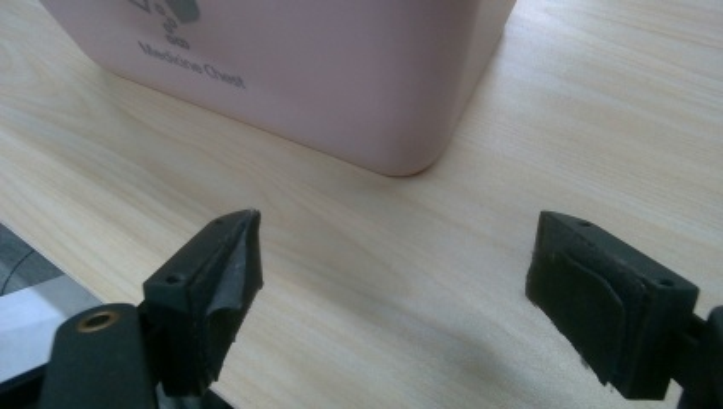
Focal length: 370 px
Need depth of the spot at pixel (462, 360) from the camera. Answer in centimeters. 13 centimeters
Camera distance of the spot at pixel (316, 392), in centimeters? 12 centimeters
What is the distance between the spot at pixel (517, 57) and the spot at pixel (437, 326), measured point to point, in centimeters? 15 centimeters
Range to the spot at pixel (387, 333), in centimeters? 13 centimeters
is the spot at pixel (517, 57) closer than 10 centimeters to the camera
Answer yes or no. no
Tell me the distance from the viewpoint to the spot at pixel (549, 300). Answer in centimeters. 9 centimeters
